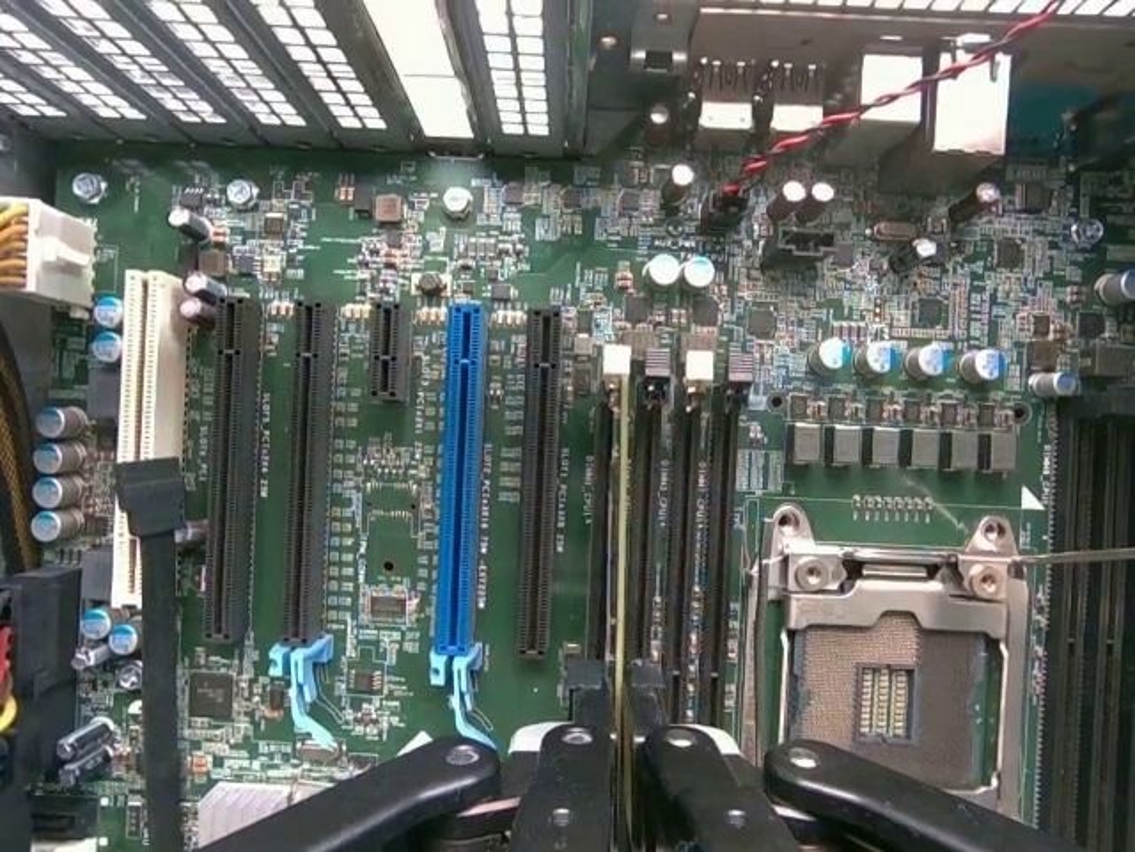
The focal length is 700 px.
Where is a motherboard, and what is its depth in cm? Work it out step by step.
Pixel: (509, 421)
Opposite edges: (82, 496), (1052, 500)
Apparent span = sqrt((1052 - 82)^2 + (500 - 496)^2) = 970 px
Real span ≈ 26.7 cm
Distance from the camera = focal length * real span / apparent span = 700 * 26.7 / 970 = 19.3 cm
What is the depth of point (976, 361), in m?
0.182
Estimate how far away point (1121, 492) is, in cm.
18.7
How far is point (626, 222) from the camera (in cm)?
19.0
